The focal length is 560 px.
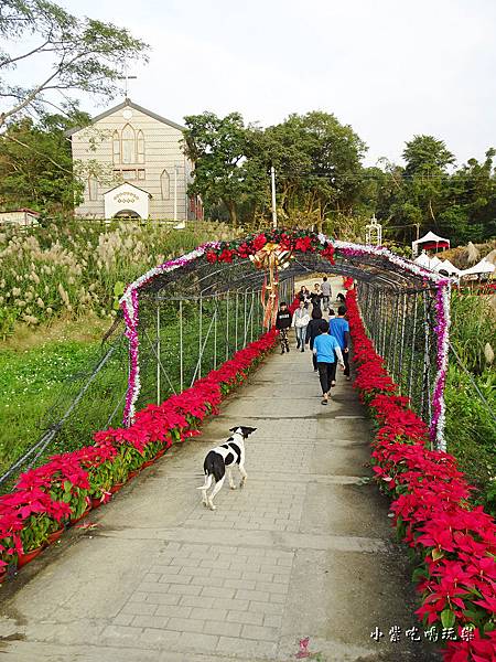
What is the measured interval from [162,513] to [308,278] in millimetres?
34486

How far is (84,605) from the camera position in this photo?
3.79 m

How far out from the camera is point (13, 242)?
1582cm

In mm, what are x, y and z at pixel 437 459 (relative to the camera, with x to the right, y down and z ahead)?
(1706, 1159, 5016)

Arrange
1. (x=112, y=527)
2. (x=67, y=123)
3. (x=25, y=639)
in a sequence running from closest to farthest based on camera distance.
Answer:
(x=25, y=639) → (x=112, y=527) → (x=67, y=123)

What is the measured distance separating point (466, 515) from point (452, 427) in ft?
13.5

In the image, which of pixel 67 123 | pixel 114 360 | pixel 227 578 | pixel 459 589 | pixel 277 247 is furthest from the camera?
pixel 67 123

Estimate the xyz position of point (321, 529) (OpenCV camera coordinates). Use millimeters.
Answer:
(644, 1739, 4883)

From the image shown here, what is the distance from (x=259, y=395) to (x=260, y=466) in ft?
13.5

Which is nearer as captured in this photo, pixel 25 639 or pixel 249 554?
pixel 25 639

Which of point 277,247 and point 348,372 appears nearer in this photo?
point 277,247

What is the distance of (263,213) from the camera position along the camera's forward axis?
33.1m

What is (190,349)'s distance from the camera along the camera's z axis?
11.0 metres

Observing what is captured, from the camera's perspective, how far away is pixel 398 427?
6172 mm

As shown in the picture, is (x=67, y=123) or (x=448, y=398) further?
(x=67, y=123)

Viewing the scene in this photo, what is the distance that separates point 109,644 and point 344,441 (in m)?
4.75

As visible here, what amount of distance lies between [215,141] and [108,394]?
74.5ft

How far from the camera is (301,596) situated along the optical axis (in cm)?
381

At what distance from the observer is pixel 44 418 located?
7578 millimetres

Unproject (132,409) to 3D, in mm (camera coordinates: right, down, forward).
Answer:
(-1474, 1008, 7109)

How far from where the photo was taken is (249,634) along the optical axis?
341 cm

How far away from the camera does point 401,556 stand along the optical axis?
14.3 ft

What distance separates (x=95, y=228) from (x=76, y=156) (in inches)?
602
